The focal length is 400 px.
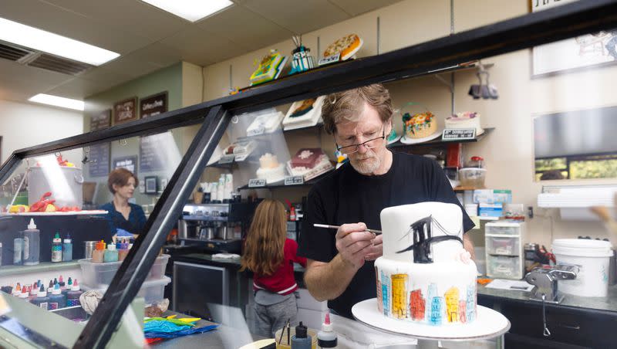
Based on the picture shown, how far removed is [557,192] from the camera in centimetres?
255

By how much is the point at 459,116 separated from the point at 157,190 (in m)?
2.39

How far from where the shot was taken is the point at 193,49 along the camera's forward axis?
4664 mm

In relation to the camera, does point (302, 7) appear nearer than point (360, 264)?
No

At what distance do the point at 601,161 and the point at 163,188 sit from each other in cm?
282

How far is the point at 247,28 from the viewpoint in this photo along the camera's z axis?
4.11 m

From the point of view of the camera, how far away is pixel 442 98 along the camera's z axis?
3.34 metres

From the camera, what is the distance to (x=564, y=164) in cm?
273

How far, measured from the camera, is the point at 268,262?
308 centimetres

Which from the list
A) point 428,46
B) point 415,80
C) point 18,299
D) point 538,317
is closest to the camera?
point 428,46

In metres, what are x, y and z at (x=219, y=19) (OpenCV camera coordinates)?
(-0.88, -1.52, 3.91)

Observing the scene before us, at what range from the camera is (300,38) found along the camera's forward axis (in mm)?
4254

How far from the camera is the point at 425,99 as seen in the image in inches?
135

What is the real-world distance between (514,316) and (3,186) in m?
2.68

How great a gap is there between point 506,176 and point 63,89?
20.4 ft

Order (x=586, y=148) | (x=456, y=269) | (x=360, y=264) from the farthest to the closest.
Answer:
1. (x=586, y=148)
2. (x=360, y=264)
3. (x=456, y=269)

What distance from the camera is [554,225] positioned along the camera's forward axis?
9.07ft

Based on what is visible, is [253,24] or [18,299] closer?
[18,299]

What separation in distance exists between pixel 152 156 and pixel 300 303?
7.76 ft

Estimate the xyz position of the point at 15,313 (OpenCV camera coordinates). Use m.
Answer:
(-0.96, 0.46, 1.31)

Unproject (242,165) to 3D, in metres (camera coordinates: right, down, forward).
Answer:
(-0.54, -0.07, 3.25)

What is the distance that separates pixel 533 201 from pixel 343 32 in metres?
2.33

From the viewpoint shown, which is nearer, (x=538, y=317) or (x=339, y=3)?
(x=538, y=317)
